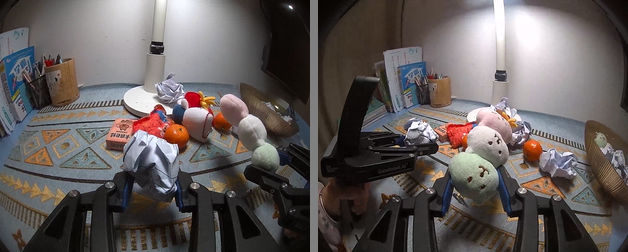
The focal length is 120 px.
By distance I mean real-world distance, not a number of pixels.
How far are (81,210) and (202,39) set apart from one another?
1.482 feet

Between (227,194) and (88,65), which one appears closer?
(227,194)

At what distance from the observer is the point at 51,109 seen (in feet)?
0.84

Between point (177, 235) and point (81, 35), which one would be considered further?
point (81, 35)

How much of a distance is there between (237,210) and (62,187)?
0.633 ft

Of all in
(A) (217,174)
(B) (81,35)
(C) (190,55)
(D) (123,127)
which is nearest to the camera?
(A) (217,174)

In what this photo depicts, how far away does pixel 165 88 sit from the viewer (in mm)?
251

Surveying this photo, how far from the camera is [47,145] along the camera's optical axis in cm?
16.5

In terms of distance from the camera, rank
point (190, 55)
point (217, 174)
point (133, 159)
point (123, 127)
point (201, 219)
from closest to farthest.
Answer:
point (201, 219)
point (133, 159)
point (217, 174)
point (123, 127)
point (190, 55)

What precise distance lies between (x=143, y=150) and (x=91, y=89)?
0.35 m

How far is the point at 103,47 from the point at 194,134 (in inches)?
12.76

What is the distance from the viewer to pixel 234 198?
64 millimetres

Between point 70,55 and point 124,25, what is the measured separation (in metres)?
0.18

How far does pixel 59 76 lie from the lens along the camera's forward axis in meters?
0.22

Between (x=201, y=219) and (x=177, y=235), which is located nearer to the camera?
(x=201, y=219)

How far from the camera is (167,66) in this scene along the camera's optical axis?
1.131 feet

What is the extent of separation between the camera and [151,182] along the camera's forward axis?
91 mm

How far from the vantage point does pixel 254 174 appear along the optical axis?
9.3 centimetres

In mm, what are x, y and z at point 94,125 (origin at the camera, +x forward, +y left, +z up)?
(222, 117, 3)

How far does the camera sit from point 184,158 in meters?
0.18

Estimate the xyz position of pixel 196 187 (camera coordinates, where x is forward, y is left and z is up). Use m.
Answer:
(0.084, -0.033, -0.047)

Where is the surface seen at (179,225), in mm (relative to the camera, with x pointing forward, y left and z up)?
(102, -28, -108)

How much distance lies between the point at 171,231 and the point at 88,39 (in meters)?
0.44
